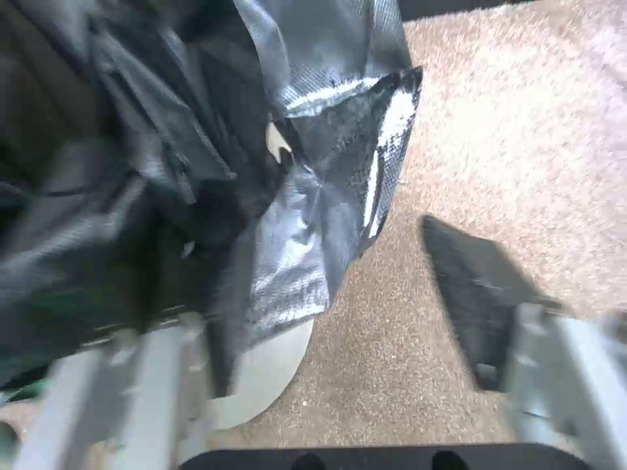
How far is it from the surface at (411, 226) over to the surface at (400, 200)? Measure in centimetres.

2.9 centimetres

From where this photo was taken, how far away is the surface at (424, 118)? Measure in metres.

0.422 metres

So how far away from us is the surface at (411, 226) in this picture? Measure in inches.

14.4 inches

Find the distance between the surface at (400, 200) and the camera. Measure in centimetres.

38.0 centimetres

